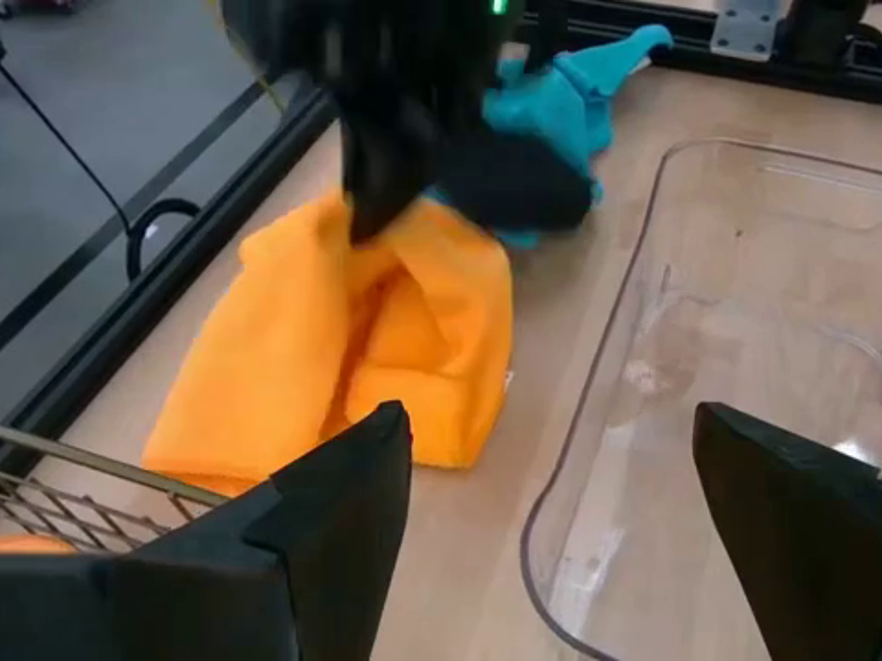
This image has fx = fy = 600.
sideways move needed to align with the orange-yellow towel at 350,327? left: 3.7 inches
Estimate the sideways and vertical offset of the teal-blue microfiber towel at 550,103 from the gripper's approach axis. right: 0.9 inches and up: 2.6 inches
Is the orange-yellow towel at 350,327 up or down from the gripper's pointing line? down
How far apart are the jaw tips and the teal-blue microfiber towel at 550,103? about 13.6 inches
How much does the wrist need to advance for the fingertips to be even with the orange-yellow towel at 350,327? about 8.6 inches
